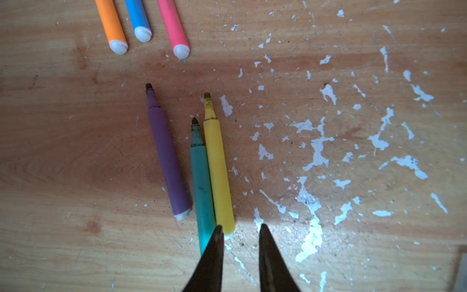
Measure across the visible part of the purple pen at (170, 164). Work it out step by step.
Actual size ≈ 12.4 cm
Opposite edges: (149, 83), (184, 218)
Size in pixels = sqrt((184 - 149)^2 + (218 - 83)^2) = 139 px
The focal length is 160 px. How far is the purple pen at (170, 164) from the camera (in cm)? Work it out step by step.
Distance from the camera = focal length * actual size / size in pixels = 160 * 12.4 / 139 = 14.3 cm
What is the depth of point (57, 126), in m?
0.17
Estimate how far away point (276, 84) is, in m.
0.16
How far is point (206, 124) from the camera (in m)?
0.15
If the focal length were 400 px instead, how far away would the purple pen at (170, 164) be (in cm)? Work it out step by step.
Distance from the camera = focal length * actual size / size in pixels = 400 * 12.4 / 139 = 35.7 cm
